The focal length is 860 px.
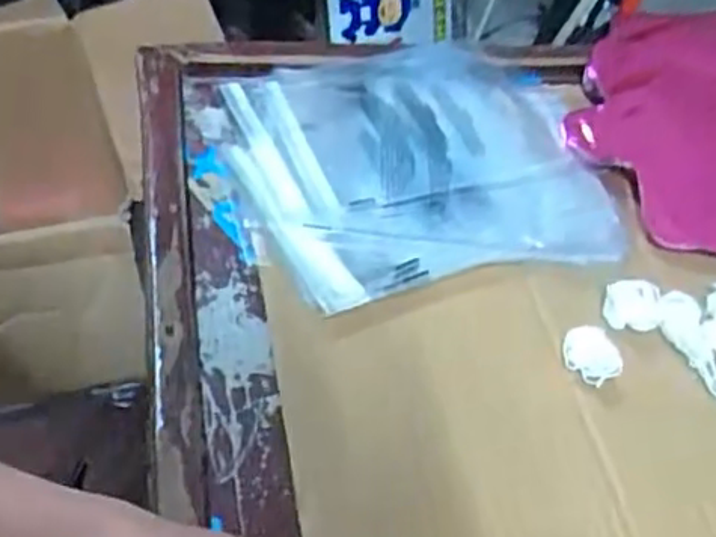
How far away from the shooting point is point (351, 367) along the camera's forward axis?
0.41m

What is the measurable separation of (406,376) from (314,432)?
0.05 metres

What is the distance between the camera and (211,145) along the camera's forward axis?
50.3 centimetres

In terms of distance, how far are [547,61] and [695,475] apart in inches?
12.06

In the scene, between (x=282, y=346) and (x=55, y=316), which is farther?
(x=55, y=316)

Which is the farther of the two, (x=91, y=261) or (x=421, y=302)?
(x=91, y=261)

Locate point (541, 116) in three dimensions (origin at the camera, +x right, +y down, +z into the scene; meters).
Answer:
(0.116, -0.096, 0.546)

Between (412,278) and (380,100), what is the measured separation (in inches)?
5.70

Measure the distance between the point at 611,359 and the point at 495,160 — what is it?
145mm

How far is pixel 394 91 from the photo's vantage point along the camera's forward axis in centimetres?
54.7

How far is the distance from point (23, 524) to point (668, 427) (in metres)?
0.30

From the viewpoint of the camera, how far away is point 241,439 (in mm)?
383

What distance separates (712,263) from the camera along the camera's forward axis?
49.2cm

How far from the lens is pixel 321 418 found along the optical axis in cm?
39.5

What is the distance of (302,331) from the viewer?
41.8cm

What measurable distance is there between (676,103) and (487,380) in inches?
10.34

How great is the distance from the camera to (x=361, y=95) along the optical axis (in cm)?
53.6

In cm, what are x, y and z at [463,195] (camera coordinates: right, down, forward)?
(5.9, -4.1, 48.5)

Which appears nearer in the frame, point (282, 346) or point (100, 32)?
point (282, 346)

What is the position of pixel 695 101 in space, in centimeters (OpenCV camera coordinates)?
(22.3, -11.0, 57.1)

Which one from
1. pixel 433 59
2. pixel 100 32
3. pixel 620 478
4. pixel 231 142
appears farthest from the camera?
pixel 100 32

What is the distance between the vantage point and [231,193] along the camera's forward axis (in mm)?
474

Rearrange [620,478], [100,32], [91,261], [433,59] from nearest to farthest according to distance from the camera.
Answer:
[620,478] → [433,59] → [91,261] → [100,32]
